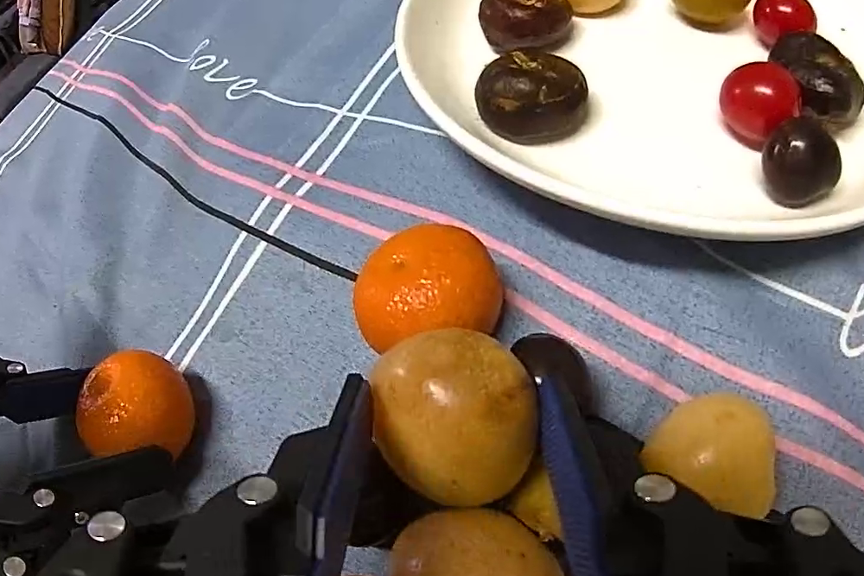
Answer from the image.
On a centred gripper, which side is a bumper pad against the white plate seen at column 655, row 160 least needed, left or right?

left

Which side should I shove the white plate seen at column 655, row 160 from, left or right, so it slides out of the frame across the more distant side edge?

right

